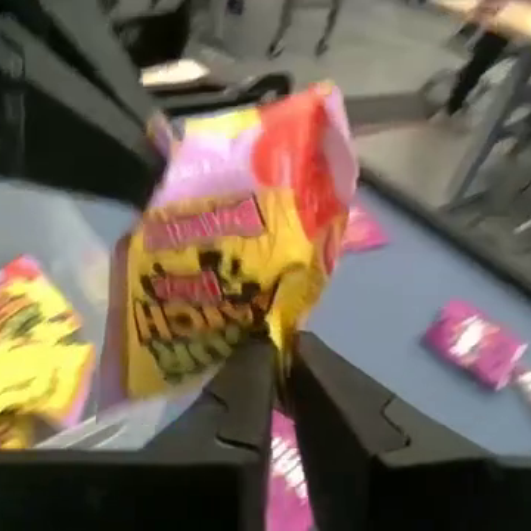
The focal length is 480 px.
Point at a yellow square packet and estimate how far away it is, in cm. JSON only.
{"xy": [235, 238], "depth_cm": 10.1}
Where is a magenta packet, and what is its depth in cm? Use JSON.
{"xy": [471, 341], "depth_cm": 40.0}
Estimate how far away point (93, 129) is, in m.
0.099
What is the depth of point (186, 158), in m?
0.102
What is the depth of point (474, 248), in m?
0.505
